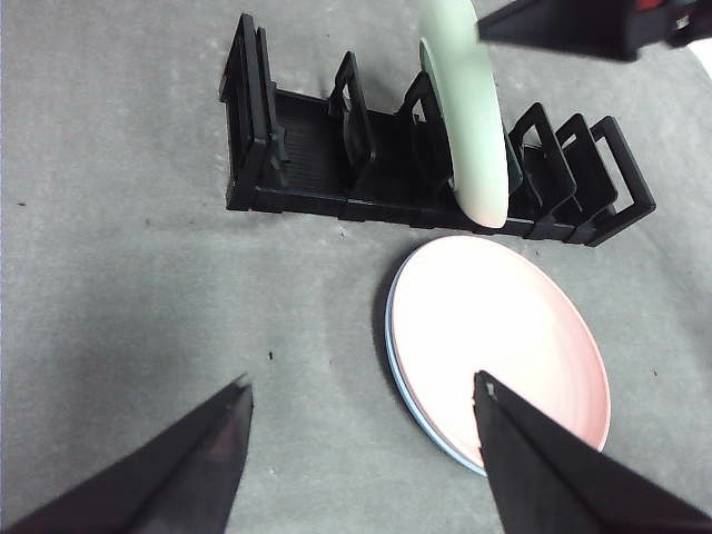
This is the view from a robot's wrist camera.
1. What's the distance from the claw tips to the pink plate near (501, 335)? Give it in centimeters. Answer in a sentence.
The pink plate near (501, 335) sits 33.6 cm from the gripper's fingertips.
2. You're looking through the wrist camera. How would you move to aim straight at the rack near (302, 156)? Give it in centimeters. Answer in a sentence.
Lining the jaws up with the rack near (302, 156) requires a translation of 5.3 cm left and 1.1 cm up.
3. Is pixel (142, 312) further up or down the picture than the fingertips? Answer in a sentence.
In the picture, pixel (142, 312) appears further up.
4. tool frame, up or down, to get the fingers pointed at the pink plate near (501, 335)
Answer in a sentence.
To aim directly at the pink plate near (501, 335), the end effector must shift, in its own frame, down.
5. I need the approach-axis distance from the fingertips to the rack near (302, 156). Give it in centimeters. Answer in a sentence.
The axial distance from the jaws to the rack near (302, 156) is 32.1 cm.
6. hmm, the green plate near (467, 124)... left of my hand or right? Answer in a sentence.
Relative to the end effector, the green plate near (467, 124) falls on the right.
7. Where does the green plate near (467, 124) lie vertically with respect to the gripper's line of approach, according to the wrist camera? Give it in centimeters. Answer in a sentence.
According to the wrist camera, the green plate near (467, 124) sits relative to the claw's center line at 4.3 cm up.
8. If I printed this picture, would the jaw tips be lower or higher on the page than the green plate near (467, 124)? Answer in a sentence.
The jaw tips are lower in the picture.
